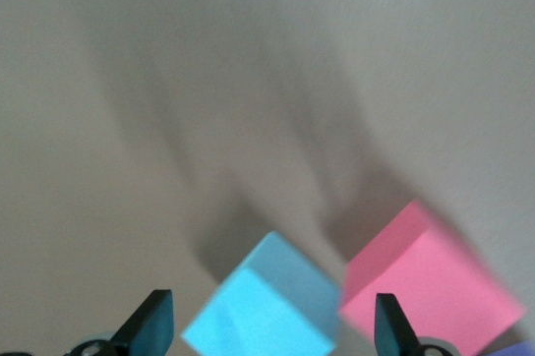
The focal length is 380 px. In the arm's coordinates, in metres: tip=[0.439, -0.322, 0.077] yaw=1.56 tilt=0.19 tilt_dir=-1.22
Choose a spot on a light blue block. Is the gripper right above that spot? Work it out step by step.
Light blue block: pixel (264, 317)
Spot straight below the gripper: (304, 247)
Error right in the picture: about -0.012 m
Error up in the picture: about -0.017 m
Picture right, in the arm's axes = (cos(yaw), sin(yaw)) = (cos(1.56), sin(1.56)) = (0.011, 1.000)
Picture up, in the arm's axes = (-sin(yaw), cos(yaw)) = (-1.000, 0.011)
Move = error right * picture right + error up * picture up = -0.012 * (0.011, 1.000) + (-0.017) * (-1.000, 0.011) = (0.017, -0.012) m
Goal = tip + move = (0.439, -0.322) + (0.017, -0.012) = (0.456, -0.334) m
Distance to move = sqrt(0.017^2 + (-0.012)^2) = 0.021 m
Lined up (within 0.02 m)? 0.021 >= 0.02, so no
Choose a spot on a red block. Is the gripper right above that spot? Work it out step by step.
Red block: pixel (432, 277)
Spot straight below the gripper: (304, 247)
Error right in the picture: about 0.069 m
Error up in the picture: about 0.010 m (as if seen from straight overhead; perspective puts the point's pixel below the landing spot)
Picture right, in the arm's axes = (cos(yaw), sin(yaw)) = (cos(1.56), sin(1.56)) = (0.011, 1.000)
Picture up, in the arm's axes = (-sin(yaw), cos(yaw)) = (-1.000, 0.011)
Move = error right * picture right + error up * picture up = 0.069 * (0.011, 1.000) + 0.010 * (-1.000, 0.011) = (-0.009, 0.069) m
Goal = tip + move = (0.439, -0.322) + (-0.009, 0.069) = (0.430, -0.253) m
Distance to move = sqrt((-0.009)^2 + 0.069^2) = 0.070 m
Lined up (within 0.02 m)? 0.070 >= 0.02, so no
